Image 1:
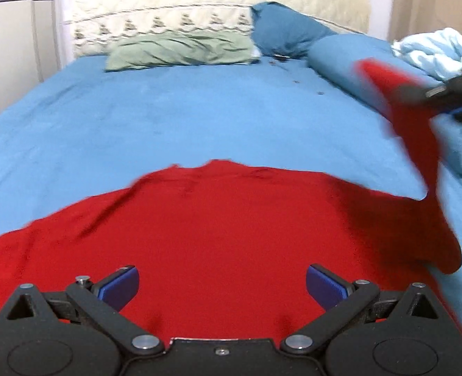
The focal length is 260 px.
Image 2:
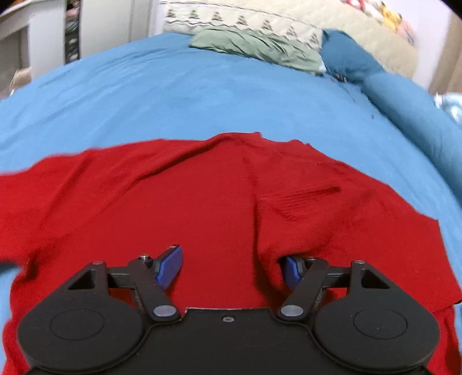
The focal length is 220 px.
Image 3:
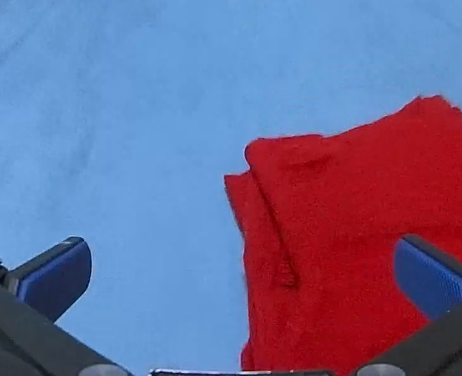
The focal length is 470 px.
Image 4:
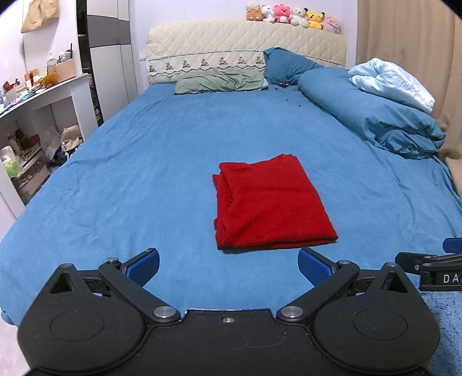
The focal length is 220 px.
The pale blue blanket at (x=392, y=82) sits 582mm from the camera.
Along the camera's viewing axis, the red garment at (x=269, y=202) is 394mm out.
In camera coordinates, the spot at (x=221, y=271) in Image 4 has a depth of 310mm.
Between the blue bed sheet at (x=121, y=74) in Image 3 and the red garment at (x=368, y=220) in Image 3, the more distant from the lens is the blue bed sheet.
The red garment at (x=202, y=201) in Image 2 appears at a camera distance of 187mm.
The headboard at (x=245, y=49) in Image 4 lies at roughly 1506mm from the camera.
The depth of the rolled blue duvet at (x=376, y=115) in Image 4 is 626mm.
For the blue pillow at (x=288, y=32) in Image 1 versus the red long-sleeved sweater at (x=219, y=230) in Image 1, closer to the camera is the red long-sleeved sweater.
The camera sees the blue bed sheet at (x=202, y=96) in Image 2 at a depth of 373mm.
